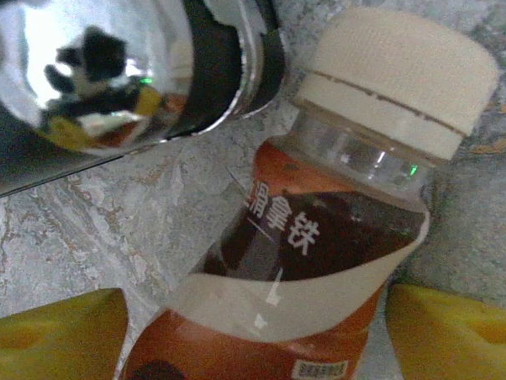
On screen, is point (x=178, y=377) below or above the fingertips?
Point (x=178, y=377) appears below the fingertips in the photo.
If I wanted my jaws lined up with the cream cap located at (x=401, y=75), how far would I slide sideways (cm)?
Something like 2 cm to the right.
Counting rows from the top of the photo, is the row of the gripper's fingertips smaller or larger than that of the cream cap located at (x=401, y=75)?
The row number is larger for the gripper's fingertips.
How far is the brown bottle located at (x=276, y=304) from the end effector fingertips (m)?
Roughly 0.04 m.
